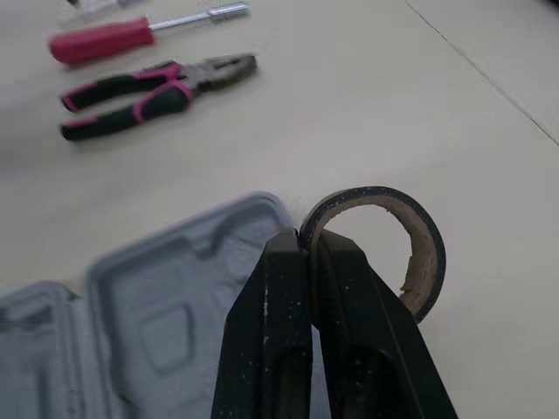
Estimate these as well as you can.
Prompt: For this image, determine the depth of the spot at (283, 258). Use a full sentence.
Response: The image puts the spot at (283, 258) at a depth of 3 in.

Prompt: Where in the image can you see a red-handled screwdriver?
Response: (132, 36)

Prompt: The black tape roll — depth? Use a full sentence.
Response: The camera is separated from the black tape roll by 3 in.

